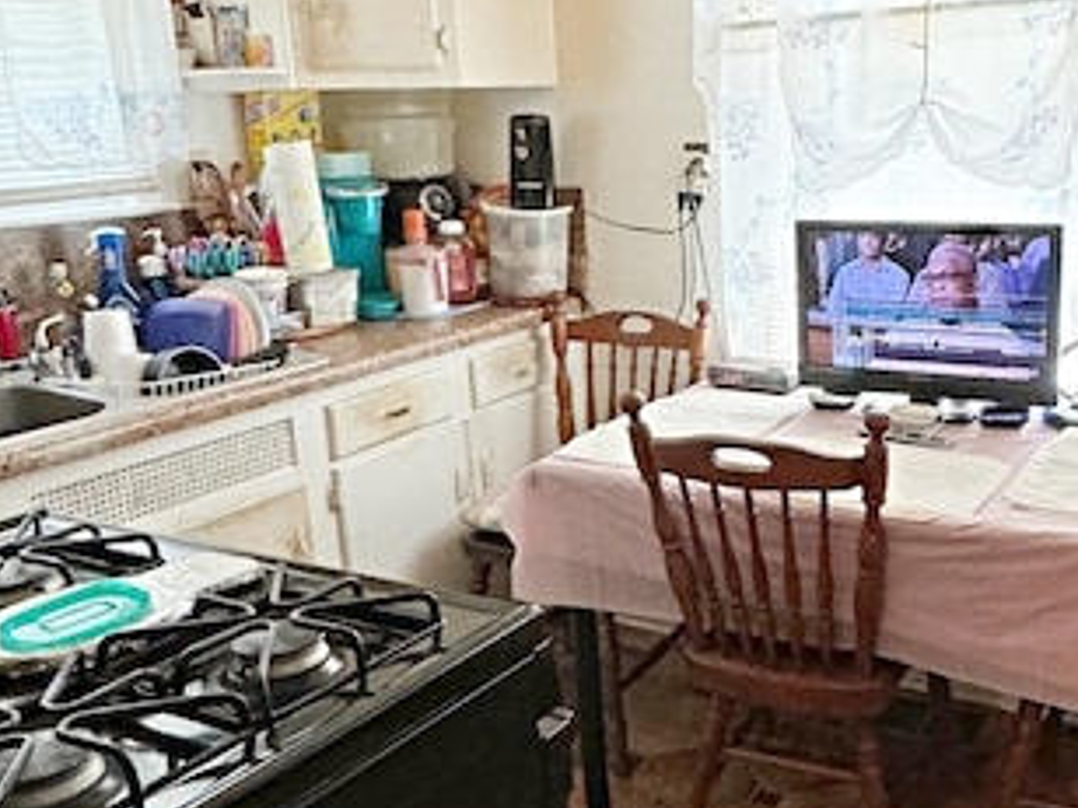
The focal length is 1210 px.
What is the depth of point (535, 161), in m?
3.066
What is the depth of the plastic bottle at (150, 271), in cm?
266.8
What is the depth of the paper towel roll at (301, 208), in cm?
282.2
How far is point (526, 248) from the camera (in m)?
3.072
